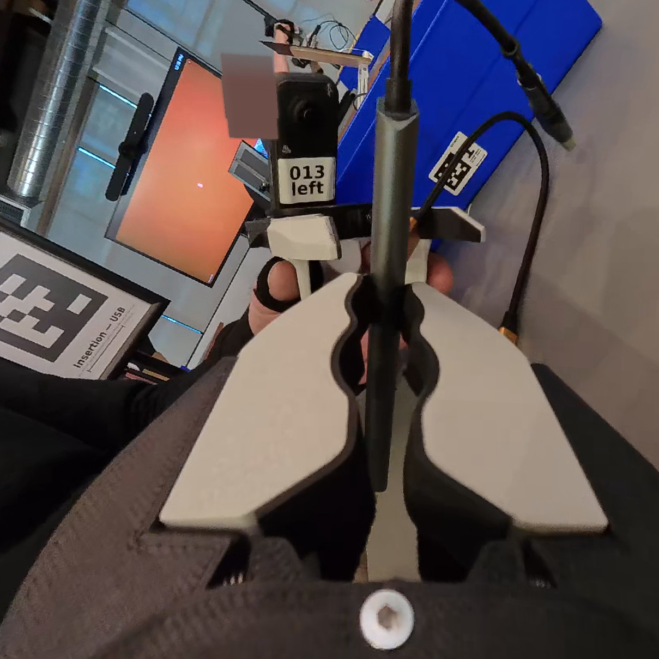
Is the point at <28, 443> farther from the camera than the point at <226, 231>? no
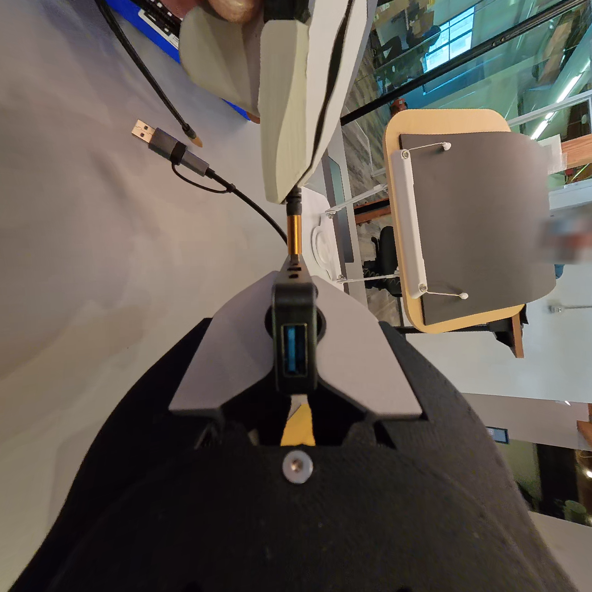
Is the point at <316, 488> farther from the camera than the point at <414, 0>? no
